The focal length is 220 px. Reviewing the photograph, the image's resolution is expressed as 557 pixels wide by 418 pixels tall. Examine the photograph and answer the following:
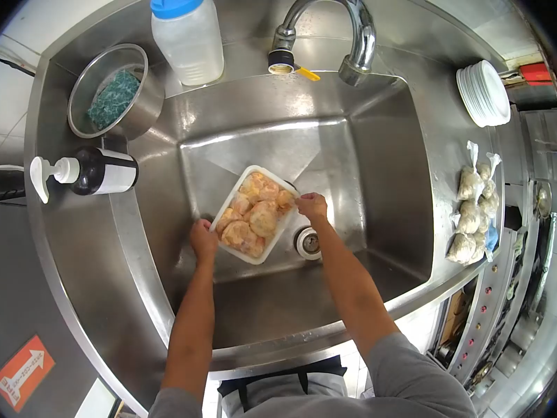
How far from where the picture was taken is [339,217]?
754 millimetres

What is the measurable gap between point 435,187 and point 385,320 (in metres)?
0.335

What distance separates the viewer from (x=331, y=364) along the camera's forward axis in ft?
1.560

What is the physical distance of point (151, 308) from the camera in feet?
1.106

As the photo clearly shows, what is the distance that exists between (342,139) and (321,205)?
303mm

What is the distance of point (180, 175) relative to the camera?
2.026ft

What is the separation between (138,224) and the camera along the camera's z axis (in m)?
0.325

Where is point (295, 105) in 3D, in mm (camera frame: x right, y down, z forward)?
(61, -349, 662)

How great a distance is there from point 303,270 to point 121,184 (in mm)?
676

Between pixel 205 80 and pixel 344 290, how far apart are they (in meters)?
0.440

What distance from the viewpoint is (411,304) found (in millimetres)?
423

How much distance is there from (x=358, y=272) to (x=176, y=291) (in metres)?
0.362

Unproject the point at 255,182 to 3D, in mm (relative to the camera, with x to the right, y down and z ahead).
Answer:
(-67, -80, 633)

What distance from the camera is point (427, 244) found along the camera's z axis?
0.452 m

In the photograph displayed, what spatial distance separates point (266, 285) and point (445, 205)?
64.2cm

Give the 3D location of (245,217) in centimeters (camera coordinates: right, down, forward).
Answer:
(-10.1, 2.5, 65.8)

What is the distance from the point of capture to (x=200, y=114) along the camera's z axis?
647mm

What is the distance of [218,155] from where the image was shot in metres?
0.679
